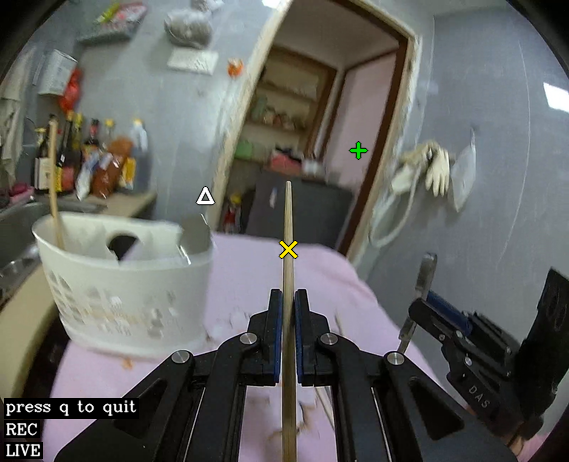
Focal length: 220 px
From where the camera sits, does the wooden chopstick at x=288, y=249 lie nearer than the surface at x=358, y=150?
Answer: yep
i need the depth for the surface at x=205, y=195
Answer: 0.739 m
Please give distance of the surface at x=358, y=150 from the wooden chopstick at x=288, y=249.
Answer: 1.463 m
